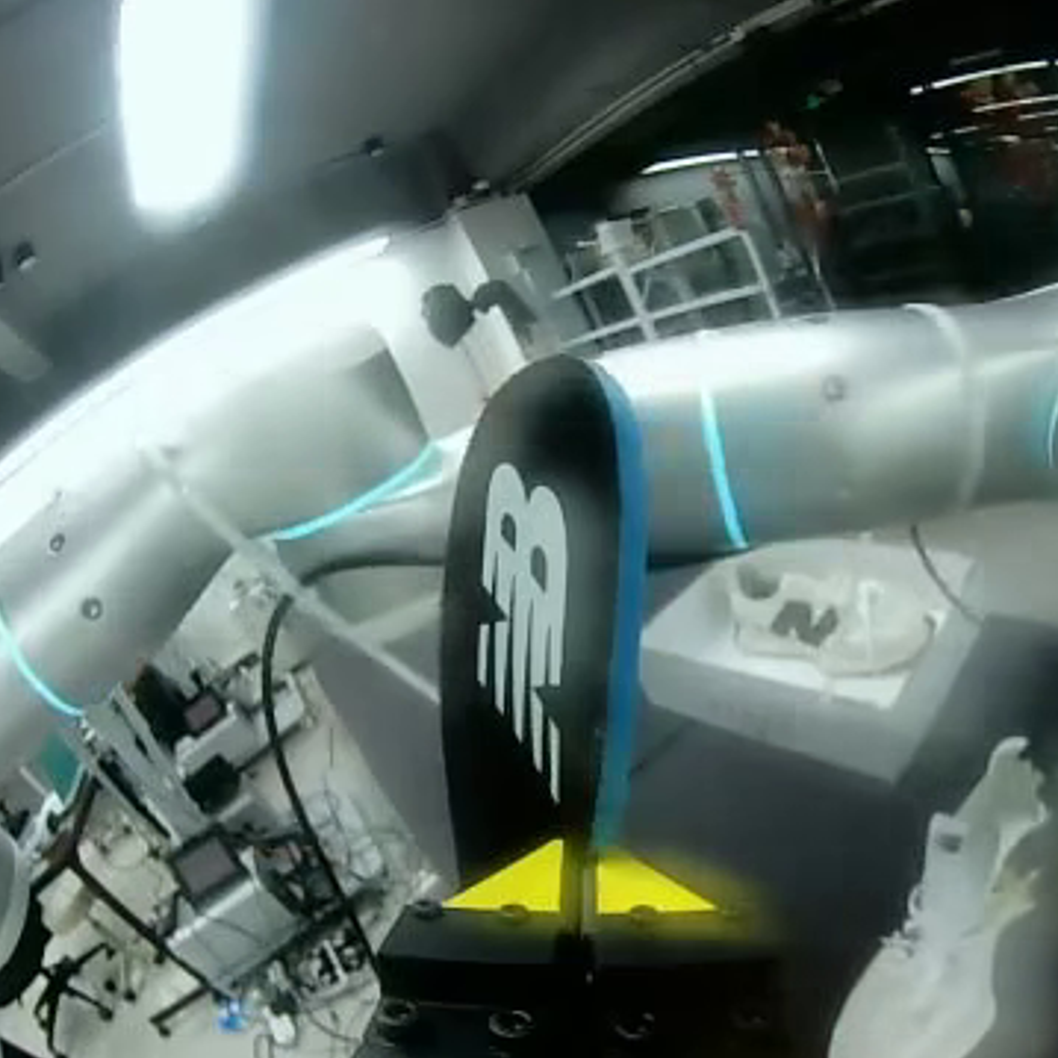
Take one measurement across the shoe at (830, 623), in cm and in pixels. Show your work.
True size ≈ 12.1 cm
Edges: (825, 669), (837, 572)
Apparent size = √((837 - 825)² + (669 - 572)²) = 98 px
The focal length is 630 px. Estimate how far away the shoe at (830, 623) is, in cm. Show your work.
Depth = focal length · true size / apparent size = 630 · 12.1 / 98 = 77.8 cm
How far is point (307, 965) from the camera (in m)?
1.614
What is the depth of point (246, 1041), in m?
1.415
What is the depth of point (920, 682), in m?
0.553
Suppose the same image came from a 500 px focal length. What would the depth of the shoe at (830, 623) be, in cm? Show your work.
Depth = focal length · true size / apparent size = 500 · 12.1 / 98 = 61.7 cm
